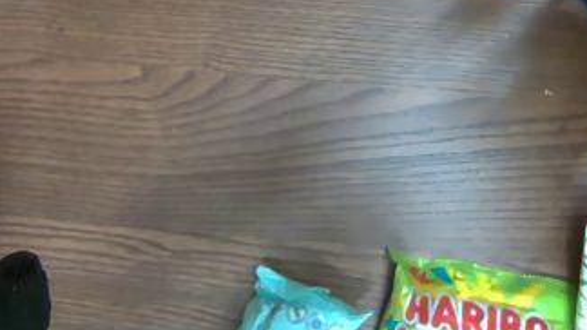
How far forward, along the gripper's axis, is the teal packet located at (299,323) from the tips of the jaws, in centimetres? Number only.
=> 21.1
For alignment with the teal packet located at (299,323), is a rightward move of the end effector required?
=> No.
